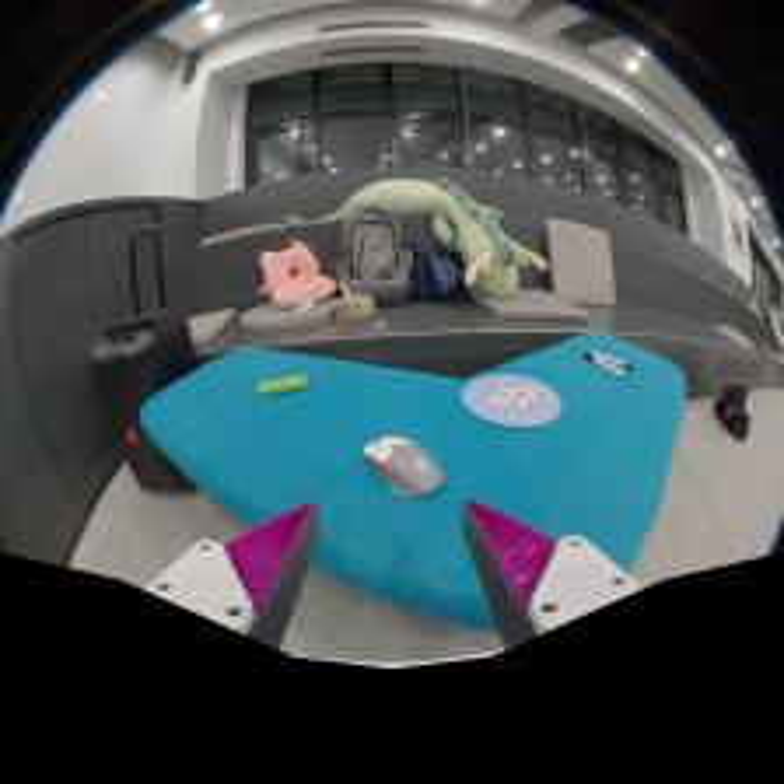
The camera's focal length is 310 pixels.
**Tell me if the mouse at (407, 470) would slide into a 20cm opening without touching the sides. Return a boolean.**
True

**For this image, determine the depth of the mouse at (407, 470).**
Roughly 38.1cm from the viewpoint.

